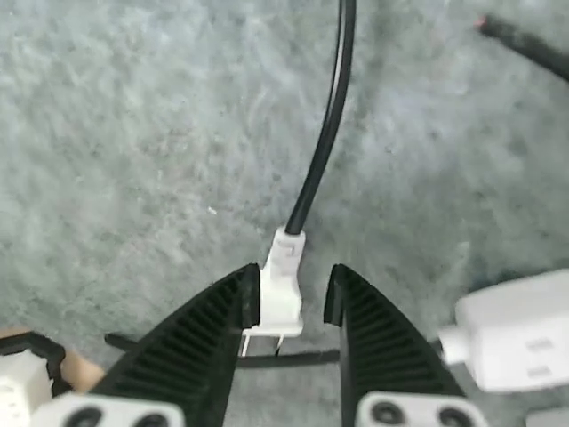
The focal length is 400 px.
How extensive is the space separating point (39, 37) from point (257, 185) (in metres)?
0.07

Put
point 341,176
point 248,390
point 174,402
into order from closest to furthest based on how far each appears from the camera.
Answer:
point 174,402 < point 341,176 < point 248,390

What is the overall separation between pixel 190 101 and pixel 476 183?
0.288 feet

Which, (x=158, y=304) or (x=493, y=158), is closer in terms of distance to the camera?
(x=493, y=158)

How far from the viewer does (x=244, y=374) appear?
169 millimetres

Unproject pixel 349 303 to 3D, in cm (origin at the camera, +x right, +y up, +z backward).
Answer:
(1.5, -2.4, -10.8)

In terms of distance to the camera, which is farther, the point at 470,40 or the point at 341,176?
the point at 341,176

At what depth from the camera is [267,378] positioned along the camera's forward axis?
16.9 cm

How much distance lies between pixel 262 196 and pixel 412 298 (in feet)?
0.21

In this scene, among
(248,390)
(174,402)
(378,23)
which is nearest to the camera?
(174,402)

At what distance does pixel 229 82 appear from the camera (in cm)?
11.2

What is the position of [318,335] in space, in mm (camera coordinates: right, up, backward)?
(10, -47, -155)

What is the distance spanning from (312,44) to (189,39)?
0.03 meters

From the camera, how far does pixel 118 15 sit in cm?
10.6

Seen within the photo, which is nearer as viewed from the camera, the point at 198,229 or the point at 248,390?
the point at 198,229

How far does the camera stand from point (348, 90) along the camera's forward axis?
0.364 ft

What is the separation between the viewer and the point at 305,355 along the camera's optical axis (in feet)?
0.52

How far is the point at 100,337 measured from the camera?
0.17m

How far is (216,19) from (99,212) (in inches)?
2.95

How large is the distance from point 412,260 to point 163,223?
8.6 centimetres

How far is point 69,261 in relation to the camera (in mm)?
148

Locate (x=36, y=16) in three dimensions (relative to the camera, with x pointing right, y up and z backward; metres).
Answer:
(-0.069, 0.053, -0.107)

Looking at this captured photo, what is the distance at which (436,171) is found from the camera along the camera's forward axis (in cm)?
12.0
